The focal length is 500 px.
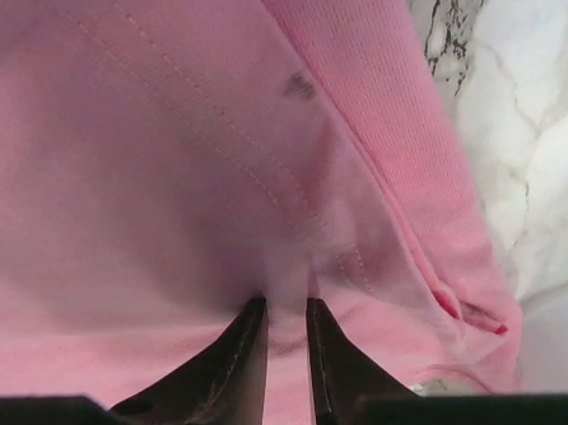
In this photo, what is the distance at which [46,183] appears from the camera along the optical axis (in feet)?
0.326

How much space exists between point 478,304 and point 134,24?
0.443ft

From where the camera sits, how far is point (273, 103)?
99 millimetres

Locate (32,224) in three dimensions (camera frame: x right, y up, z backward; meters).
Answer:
(-0.052, -0.003, -0.105)

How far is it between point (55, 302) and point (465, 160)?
109 millimetres

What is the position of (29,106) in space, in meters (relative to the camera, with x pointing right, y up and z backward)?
(-0.044, 0.018, -0.088)

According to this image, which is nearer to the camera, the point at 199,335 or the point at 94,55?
the point at 94,55

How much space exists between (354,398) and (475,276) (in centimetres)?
9.7

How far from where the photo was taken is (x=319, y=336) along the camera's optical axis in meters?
0.104

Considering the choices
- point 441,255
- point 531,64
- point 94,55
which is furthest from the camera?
point 441,255

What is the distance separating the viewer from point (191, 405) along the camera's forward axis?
0.070 metres

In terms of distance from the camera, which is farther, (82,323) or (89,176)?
(82,323)

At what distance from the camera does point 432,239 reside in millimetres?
136

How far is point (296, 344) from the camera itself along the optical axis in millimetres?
162

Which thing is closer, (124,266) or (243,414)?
(243,414)

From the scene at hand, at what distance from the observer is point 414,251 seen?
0.443 feet

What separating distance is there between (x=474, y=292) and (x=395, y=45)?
3.73 inches

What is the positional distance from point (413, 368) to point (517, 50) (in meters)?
0.127

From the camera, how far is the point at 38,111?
89mm

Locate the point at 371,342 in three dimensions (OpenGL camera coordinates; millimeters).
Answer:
(30, -45, -170)

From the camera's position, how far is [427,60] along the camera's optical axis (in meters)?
0.104

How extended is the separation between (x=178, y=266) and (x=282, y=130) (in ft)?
0.147

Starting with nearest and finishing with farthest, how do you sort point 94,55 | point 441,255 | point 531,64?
point 94,55 → point 531,64 → point 441,255
